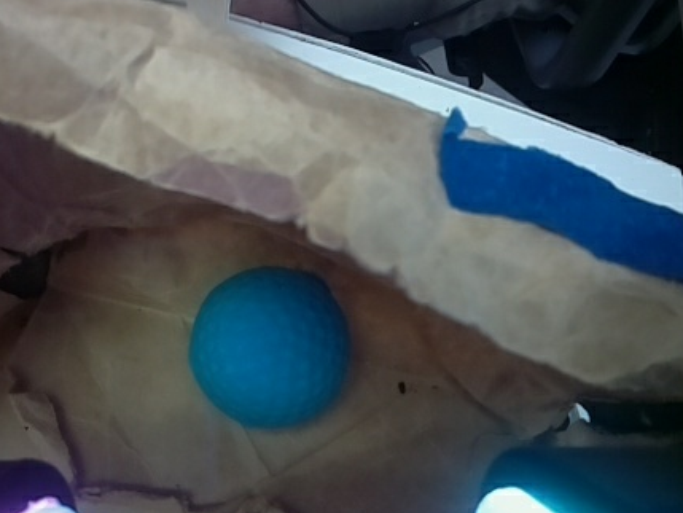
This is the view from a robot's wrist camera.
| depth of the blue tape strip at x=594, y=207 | 5.5 centimetres |
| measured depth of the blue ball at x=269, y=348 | 12.2 centimetres |
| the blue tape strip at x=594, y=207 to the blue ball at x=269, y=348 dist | 7.8 centimetres |
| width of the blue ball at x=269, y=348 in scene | 3.9 centimetres |
